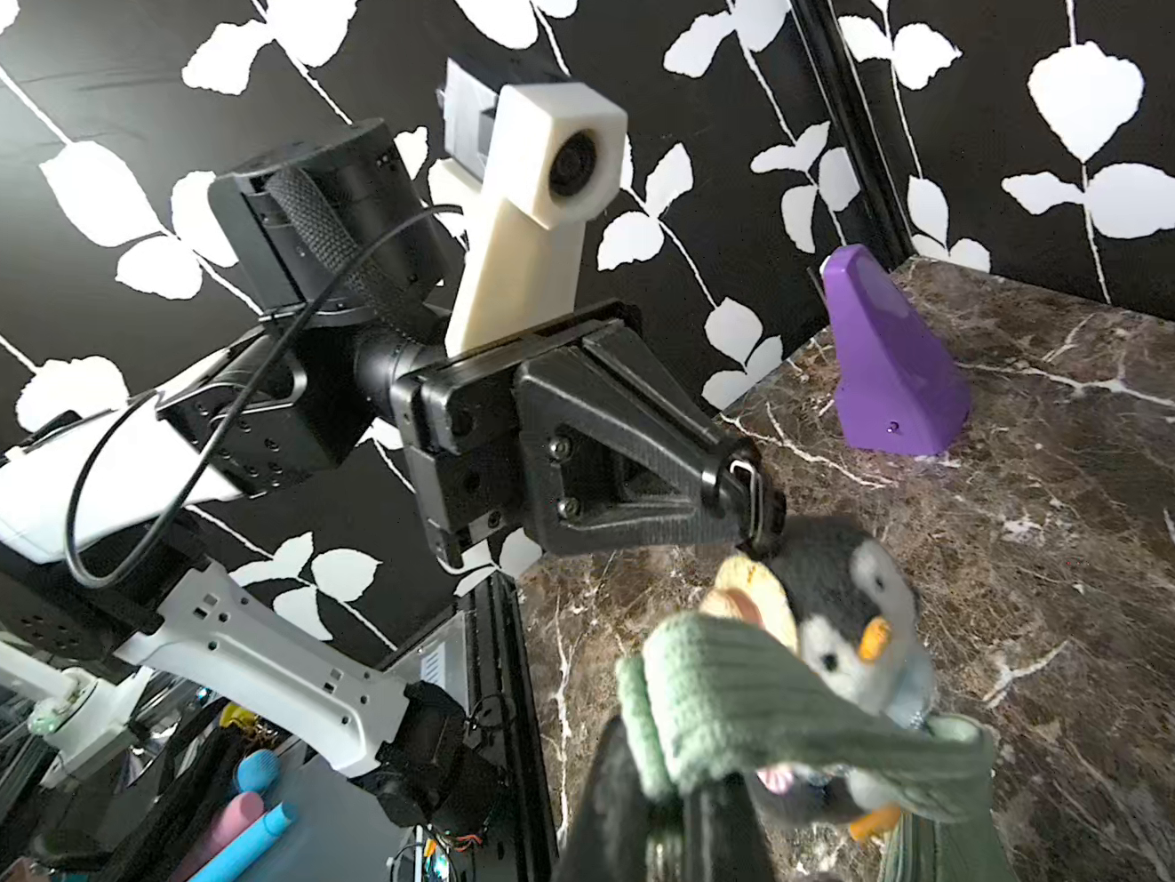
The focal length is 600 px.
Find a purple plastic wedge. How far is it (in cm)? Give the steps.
Location: (906, 400)
Edge pixels: (891, 280), (909, 454)
Size in pixels = √((909 − 891)² + (454 − 280)²) = 175 px
Real size ≈ 16.2 cm
Depth = focal length × real size ÷ size in pixels = 600 × 16.2 ÷ 175 = 55.5 cm
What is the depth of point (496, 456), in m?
0.184
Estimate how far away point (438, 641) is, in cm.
80.4
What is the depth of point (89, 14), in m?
0.538
